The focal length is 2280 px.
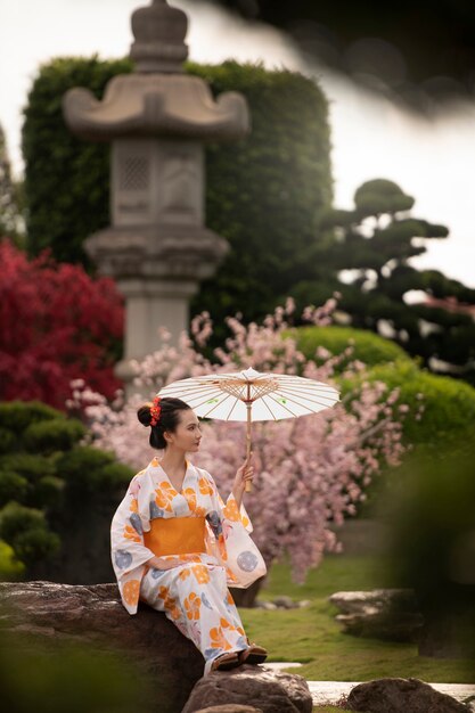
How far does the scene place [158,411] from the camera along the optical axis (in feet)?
29.8

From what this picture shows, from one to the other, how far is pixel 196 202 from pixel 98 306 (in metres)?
2.20

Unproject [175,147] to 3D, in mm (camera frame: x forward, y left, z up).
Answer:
(26355, 711, 2415)

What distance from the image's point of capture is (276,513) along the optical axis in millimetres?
16797

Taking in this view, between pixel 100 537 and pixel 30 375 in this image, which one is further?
pixel 30 375

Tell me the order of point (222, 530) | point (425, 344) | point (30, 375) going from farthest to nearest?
point (425, 344), point (30, 375), point (222, 530)

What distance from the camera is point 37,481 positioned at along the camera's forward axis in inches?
643

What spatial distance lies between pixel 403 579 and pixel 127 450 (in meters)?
13.1

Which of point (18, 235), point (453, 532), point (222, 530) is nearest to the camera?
point (453, 532)

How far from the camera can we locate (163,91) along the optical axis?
25798 mm

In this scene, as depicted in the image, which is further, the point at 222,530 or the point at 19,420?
the point at 19,420

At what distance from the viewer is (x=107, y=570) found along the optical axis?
16161mm

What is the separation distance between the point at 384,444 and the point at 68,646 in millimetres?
12094

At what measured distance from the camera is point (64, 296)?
27.2m

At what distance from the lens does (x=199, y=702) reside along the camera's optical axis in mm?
8153

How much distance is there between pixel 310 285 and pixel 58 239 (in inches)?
157

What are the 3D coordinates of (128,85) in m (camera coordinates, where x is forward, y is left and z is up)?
(26.34, 1.26, 3.12)

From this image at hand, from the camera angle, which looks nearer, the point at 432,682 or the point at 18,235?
the point at 432,682

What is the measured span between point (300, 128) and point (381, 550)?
27332mm

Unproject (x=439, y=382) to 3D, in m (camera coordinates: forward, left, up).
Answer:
(21.61, -1.91, -0.24)

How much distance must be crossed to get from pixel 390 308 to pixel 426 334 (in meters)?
1.34

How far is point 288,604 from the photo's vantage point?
1790 cm

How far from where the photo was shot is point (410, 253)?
30810 mm
